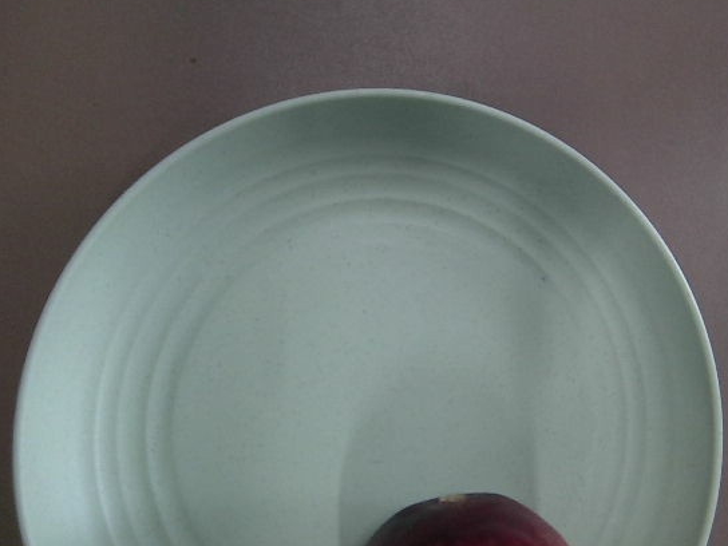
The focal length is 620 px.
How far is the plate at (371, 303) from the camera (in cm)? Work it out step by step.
Physical span ≈ 21.8 cm
Opposite edges: (30, 350), (709, 350)
Apparent span = 709 - 30 = 679 px
Depth = focal length * physical span / apparent span = 620 * 21.8 / 679 = 19.9 cm
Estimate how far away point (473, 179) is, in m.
0.222
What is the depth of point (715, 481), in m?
0.213
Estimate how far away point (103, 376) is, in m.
0.196
